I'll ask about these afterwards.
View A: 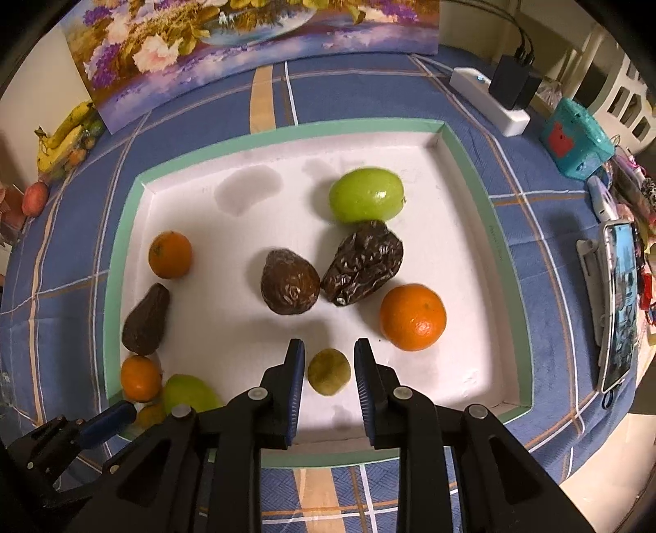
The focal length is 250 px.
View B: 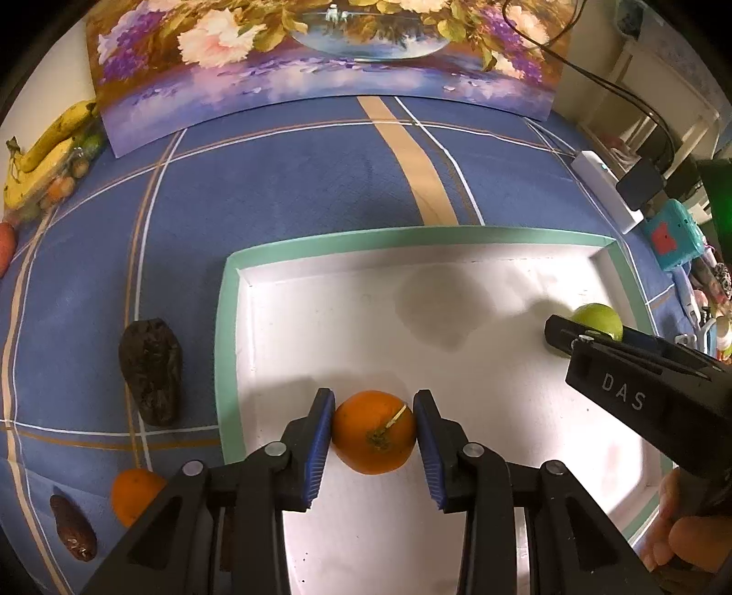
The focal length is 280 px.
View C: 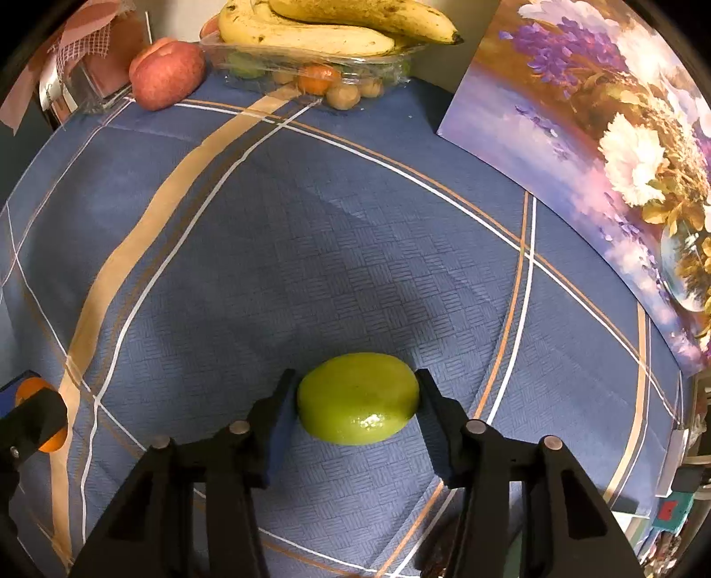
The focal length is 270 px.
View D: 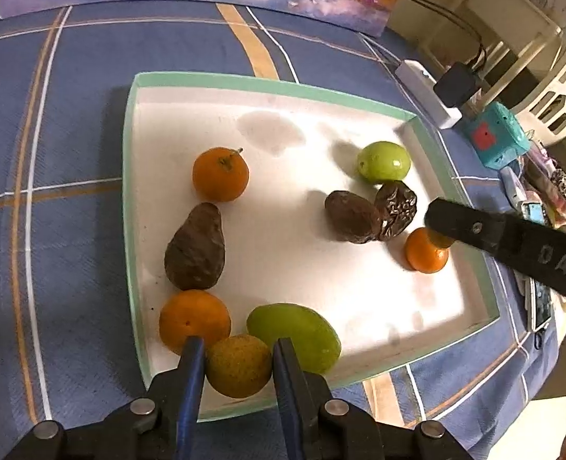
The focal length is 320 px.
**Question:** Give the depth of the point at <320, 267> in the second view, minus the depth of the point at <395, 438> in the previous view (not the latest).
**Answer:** 2.5 cm

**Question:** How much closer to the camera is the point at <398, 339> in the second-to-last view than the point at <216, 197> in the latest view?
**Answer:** 6.0 cm

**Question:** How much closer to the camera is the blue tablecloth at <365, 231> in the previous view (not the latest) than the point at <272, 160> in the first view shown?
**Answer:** 5.1 cm

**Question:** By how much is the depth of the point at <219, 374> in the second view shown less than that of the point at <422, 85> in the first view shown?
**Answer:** 12.5 cm

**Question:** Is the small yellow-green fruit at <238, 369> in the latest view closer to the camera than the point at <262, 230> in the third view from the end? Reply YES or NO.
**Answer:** YES

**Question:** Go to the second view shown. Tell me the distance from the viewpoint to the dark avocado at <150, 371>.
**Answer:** 10.1 cm

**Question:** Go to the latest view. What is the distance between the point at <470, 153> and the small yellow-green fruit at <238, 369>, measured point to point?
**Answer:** 45.7 cm

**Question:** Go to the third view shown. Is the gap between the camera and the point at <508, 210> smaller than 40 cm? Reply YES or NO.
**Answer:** YES

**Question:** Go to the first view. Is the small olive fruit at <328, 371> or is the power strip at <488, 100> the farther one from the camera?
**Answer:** the power strip

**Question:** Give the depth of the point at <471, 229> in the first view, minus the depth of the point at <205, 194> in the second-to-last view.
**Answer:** 2.7 cm

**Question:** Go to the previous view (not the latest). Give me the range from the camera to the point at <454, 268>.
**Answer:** 14.3 cm

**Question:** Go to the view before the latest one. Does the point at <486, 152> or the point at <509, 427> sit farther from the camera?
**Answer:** the point at <486, 152>

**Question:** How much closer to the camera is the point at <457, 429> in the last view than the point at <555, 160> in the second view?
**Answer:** 4.1 cm

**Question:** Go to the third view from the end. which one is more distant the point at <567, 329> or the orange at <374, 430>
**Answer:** the point at <567, 329>

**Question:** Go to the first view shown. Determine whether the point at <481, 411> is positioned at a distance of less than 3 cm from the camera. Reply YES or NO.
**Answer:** NO

